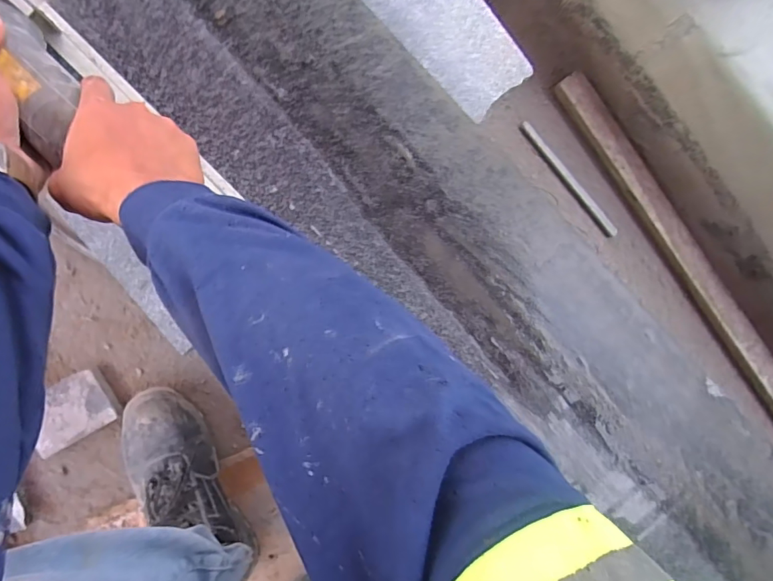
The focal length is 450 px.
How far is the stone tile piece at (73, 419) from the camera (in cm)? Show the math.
Edges: (35, 450), (119, 403)
True span ≈ 13.2 cm
Apparent span = √((119 - 35)² + (450 - 403)²) = 96 px
Distance from the camera = focal length · true span / apparent span = 450 · 13.2 / 96 = 61.9 cm
